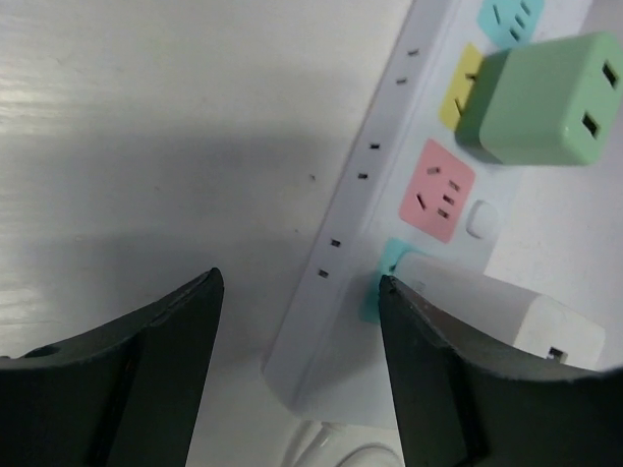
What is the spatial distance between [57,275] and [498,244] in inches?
8.77

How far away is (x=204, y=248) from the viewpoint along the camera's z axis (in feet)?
0.488

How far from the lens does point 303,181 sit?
0.541 ft

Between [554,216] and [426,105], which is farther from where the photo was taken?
[554,216]

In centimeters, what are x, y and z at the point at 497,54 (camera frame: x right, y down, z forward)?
(7.5, -7.2, 15.9)

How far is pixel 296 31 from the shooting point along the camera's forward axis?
15.2 cm

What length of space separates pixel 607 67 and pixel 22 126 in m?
0.188

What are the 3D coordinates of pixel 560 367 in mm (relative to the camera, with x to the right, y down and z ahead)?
(43, 23, 67)

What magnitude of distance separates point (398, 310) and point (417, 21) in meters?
0.125

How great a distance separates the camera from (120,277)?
136 millimetres

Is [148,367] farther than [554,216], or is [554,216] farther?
[554,216]

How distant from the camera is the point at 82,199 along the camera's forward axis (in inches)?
4.98

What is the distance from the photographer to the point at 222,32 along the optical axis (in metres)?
0.139

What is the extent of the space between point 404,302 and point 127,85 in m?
0.110

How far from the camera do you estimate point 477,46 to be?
16.1cm

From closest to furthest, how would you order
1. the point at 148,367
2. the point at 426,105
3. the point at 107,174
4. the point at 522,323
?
the point at 148,367, the point at 522,323, the point at 107,174, the point at 426,105

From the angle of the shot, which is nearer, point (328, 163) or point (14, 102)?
point (14, 102)

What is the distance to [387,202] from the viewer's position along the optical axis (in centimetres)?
15.4

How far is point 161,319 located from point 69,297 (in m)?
0.054

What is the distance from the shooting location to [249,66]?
0.479ft

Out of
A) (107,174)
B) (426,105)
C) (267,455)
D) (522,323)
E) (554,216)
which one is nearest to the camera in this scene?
(522,323)

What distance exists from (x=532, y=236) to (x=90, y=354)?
0.850 feet

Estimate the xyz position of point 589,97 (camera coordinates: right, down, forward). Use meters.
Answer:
(0.092, -0.045, 0.130)
